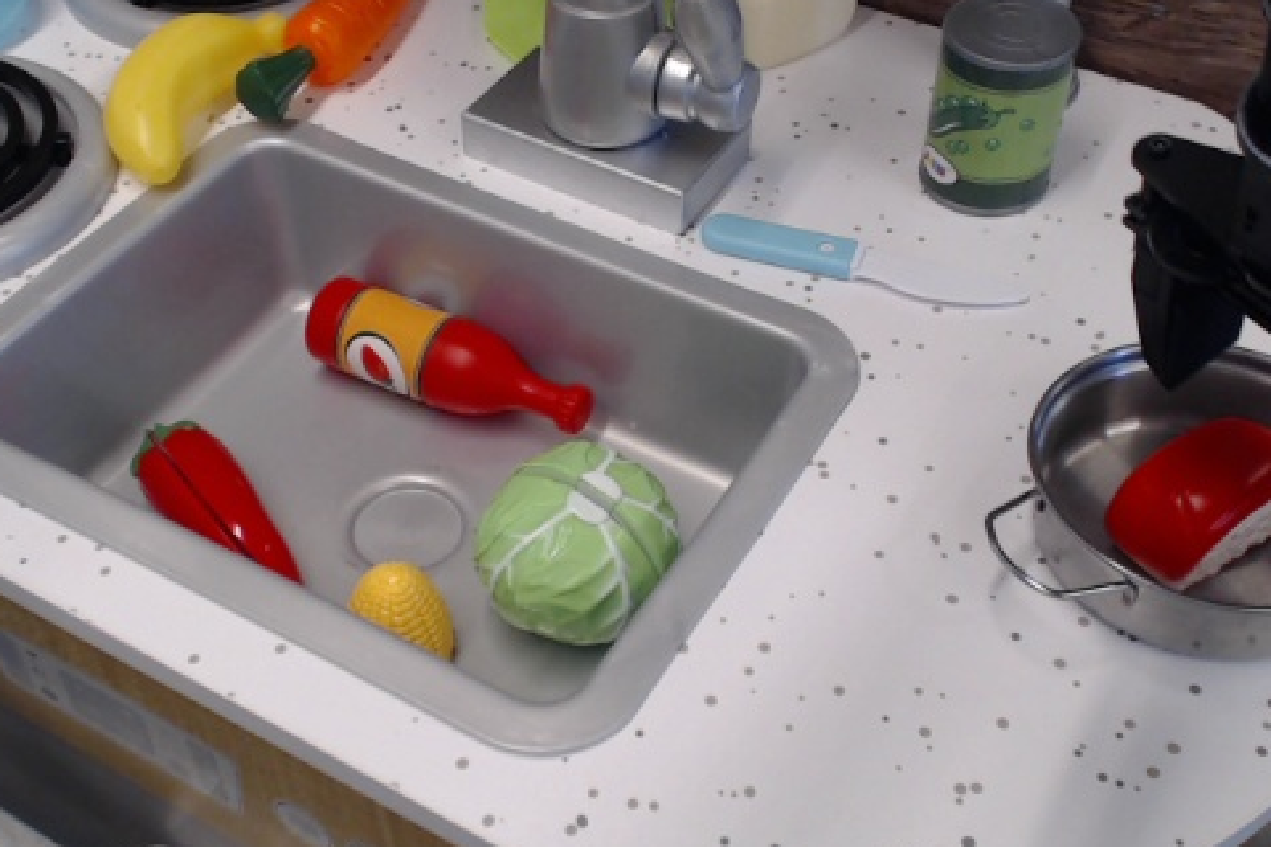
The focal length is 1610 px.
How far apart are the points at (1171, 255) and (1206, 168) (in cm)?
2.3
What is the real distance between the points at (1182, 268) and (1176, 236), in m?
0.008
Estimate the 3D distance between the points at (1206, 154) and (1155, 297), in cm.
3.8
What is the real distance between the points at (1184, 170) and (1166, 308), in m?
0.037
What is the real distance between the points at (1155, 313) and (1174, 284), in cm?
1.6
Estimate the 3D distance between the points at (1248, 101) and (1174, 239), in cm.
6.2
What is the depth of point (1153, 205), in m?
0.412
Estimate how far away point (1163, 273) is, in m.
0.403
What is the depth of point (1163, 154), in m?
0.399
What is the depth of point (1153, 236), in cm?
40.3
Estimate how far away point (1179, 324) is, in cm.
41.8
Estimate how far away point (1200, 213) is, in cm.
38.6
